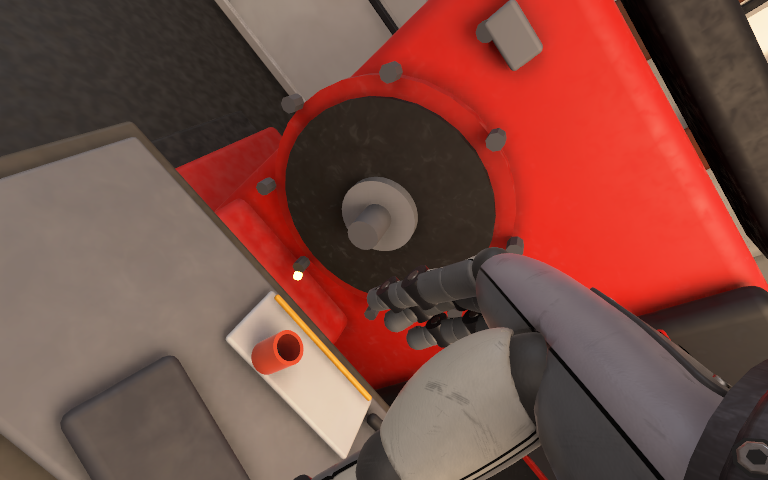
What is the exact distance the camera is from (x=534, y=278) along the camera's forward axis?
0.304 ft

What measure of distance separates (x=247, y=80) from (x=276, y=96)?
0.193 metres

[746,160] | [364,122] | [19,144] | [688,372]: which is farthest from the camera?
[19,144]

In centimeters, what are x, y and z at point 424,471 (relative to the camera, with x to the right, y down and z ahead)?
(0.8, 4.6, 7.6)

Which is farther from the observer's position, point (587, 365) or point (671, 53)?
point (671, 53)

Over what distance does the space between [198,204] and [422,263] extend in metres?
0.511

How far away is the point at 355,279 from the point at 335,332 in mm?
217

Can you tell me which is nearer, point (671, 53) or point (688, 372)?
point (688, 372)

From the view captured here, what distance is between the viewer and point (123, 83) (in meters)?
1.634

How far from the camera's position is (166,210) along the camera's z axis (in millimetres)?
595

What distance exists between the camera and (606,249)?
819 millimetres

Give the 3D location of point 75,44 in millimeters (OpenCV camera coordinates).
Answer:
(-1252, -793, 1550)

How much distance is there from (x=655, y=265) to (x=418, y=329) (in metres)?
0.826

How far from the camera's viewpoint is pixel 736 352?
750mm

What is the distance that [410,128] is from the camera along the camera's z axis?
30.58 inches

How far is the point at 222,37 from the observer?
223.2cm

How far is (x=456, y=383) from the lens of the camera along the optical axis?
0.248ft

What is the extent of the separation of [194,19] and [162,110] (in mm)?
762

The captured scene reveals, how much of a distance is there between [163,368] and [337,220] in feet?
1.805

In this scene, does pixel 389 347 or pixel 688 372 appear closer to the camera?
pixel 688 372

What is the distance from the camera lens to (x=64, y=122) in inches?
54.79

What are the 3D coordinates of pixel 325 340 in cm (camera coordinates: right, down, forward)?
(-11.3, 19.4, 73.6)

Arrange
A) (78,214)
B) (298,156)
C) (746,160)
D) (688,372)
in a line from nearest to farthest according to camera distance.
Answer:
(688,372) → (78,214) → (298,156) → (746,160)
